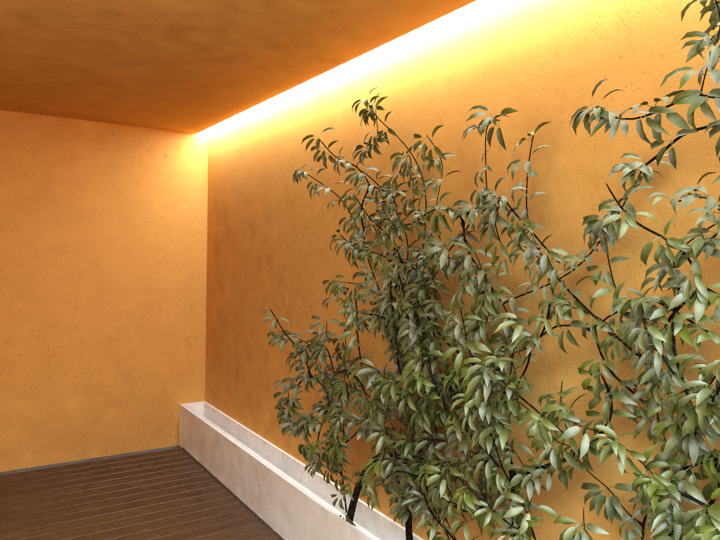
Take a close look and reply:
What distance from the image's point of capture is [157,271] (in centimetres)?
585

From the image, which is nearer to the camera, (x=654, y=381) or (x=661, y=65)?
(x=654, y=381)

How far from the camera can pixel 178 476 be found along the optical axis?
16.9 feet

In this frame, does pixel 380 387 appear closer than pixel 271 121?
Yes

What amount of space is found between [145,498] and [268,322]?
159 centimetres

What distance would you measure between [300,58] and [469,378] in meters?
2.21

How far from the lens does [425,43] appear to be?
10.6ft

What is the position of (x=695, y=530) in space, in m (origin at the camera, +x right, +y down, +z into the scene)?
(0.88, 0.68, 1.64)

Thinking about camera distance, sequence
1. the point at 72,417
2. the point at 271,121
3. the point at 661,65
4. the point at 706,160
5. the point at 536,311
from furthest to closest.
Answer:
the point at 72,417 > the point at 271,121 > the point at 536,311 > the point at 661,65 > the point at 706,160

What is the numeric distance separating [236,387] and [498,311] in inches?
135

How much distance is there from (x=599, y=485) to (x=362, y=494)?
1.10 metres

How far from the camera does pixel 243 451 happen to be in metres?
4.64

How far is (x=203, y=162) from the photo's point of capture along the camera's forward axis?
19.8 feet

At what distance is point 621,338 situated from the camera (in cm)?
210

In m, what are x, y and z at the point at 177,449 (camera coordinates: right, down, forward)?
(-1.71, 1.68, 5.84)

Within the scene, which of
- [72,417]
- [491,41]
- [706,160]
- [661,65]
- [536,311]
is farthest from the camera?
[72,417]

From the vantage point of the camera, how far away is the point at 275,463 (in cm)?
472

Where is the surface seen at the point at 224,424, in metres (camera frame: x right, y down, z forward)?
(-1.22, 1.39, 5.62)

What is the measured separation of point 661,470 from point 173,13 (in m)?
2.80

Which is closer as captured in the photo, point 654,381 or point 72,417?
point 654,381

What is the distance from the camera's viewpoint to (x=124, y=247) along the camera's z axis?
5.68 metres

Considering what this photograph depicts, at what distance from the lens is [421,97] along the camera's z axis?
3264mm

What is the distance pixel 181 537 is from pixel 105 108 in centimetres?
329
